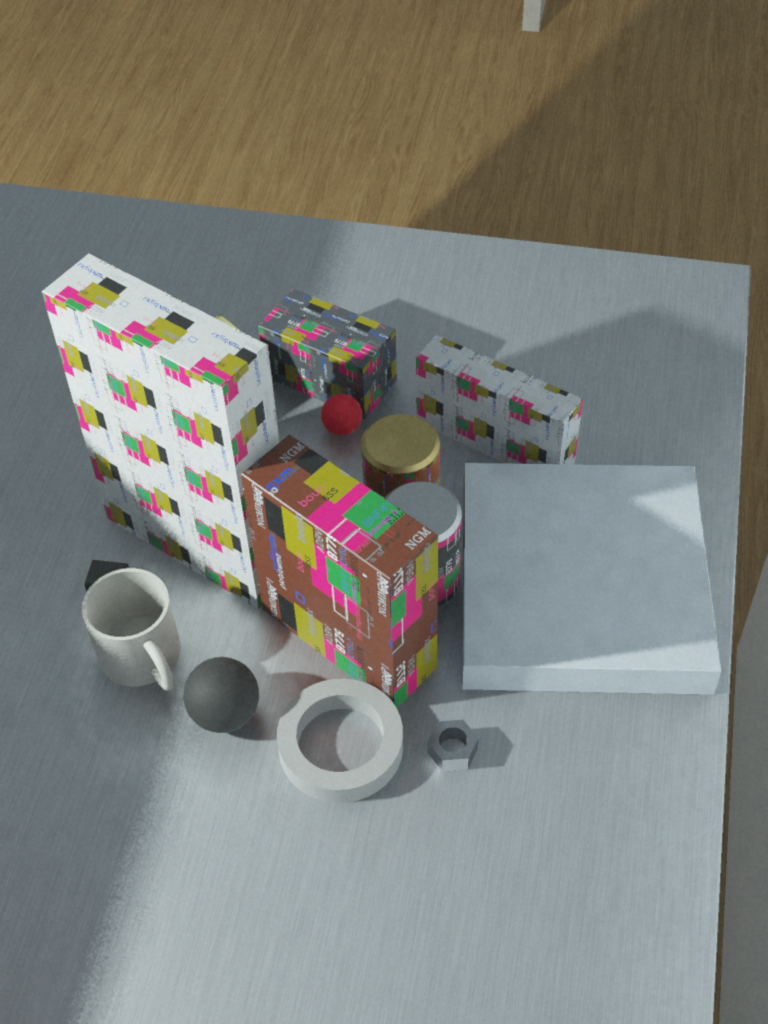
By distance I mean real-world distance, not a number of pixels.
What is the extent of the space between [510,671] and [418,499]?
17.5cm

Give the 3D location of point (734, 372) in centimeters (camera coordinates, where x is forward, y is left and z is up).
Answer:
(150.6, -37.7, 15.0)

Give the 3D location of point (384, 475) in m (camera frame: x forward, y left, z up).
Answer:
(1.298, 0.000, 0.034)

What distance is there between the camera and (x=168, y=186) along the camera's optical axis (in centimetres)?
297.5

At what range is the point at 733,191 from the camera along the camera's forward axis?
2922 millimetres

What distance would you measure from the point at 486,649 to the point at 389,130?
6.785ft

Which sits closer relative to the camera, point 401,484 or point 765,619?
point 401,484

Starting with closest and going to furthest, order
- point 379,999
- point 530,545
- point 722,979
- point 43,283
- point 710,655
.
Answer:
1. point 379,999
2. point 710,655
3. point 530,545
4. point 43,283
5. point 722,979

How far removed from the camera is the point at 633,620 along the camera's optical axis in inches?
49.71

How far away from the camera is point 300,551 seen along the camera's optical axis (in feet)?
3.88

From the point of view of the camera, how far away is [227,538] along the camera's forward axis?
1.26 m

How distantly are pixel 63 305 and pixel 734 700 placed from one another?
1375mm

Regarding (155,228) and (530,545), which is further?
(155,228)

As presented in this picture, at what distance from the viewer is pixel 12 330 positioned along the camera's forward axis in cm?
157.2

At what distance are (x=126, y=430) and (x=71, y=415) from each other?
0.27m

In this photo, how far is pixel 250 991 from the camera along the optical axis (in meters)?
1.10

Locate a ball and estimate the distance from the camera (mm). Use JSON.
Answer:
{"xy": [221, 694], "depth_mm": 1200}

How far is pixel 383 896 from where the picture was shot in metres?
1.15
